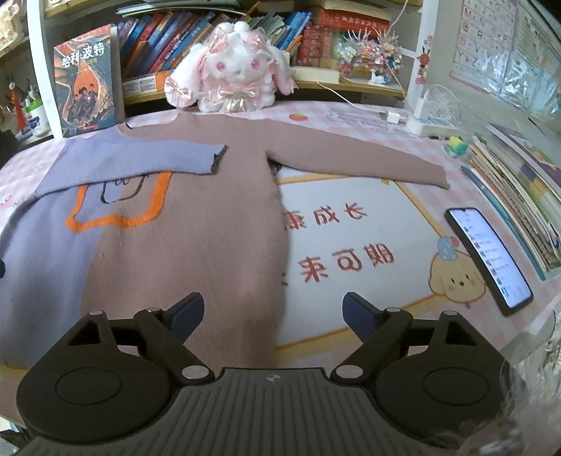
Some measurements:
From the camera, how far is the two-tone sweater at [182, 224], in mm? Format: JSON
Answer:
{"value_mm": 245}
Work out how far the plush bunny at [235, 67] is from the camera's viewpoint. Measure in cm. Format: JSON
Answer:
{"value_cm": 38.8}
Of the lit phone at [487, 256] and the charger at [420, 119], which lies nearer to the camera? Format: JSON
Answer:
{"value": "lit phone"}
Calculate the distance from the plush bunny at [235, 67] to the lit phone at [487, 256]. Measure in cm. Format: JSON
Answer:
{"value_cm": 47.4}
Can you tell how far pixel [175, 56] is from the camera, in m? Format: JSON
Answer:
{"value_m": 0.477}
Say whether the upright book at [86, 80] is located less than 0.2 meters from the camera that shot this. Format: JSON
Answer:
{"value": false}
